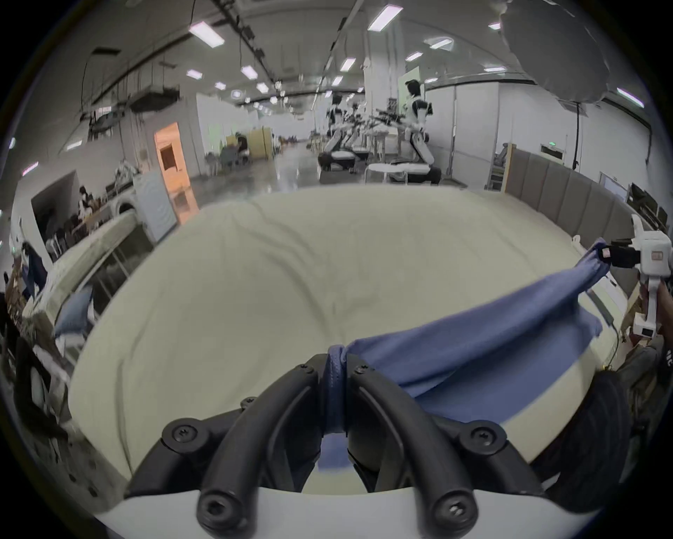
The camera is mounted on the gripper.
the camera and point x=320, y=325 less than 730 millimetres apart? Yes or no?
Yes.
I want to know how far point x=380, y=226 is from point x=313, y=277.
285 millimetres.
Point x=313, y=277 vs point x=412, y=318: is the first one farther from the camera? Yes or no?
Yes.
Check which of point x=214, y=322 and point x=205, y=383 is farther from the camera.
Point x=214, y=322.
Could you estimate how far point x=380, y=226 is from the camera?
572 millimetres.
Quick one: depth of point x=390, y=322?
304 millimetres.
